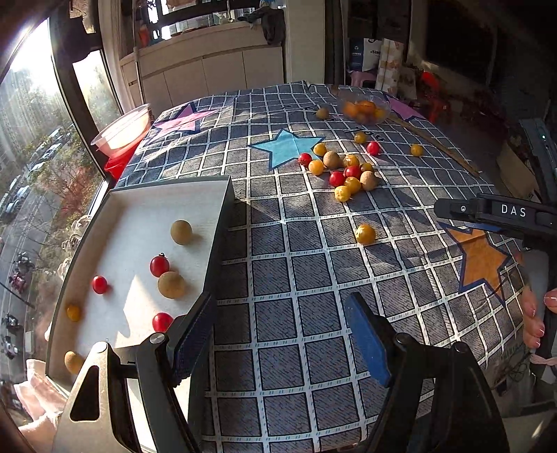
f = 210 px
(1) Is the lone yellow fruit near x=365, y=233 or is the white tray near x=139, y=216 the farther one from the camera?
Solution: white tray
(2) Is the surface at x=430, y=190 or is the red bucket near x=118, y=165 the farther one from the camera?
Solution: red bucket near x=118, y=165
(3) Is the surface at x=393, y=126 or is the surface at x=283, y=365 the farther one from the camera?
Solution: surface at x=393, y=126
